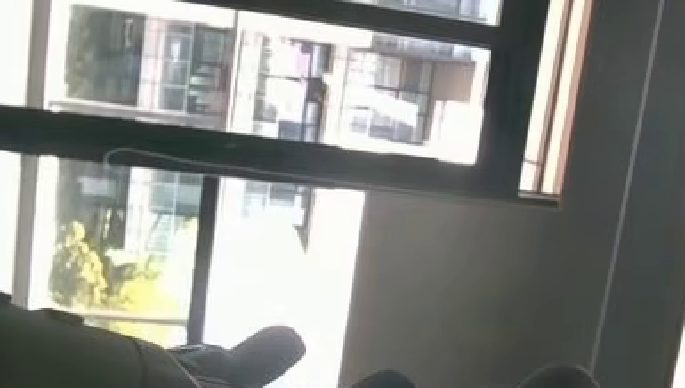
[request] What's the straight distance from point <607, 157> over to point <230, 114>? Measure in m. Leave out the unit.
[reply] 1.49
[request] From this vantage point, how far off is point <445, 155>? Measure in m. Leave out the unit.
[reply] 3.03
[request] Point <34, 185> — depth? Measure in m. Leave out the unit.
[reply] 3.06
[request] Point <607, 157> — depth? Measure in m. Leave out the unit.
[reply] 2.98
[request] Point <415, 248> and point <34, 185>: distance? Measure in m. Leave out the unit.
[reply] 1.51
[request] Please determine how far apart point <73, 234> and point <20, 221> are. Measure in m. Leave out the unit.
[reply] 0.21
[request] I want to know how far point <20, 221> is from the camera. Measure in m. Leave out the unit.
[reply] 3.08
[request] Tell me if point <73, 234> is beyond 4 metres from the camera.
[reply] No.
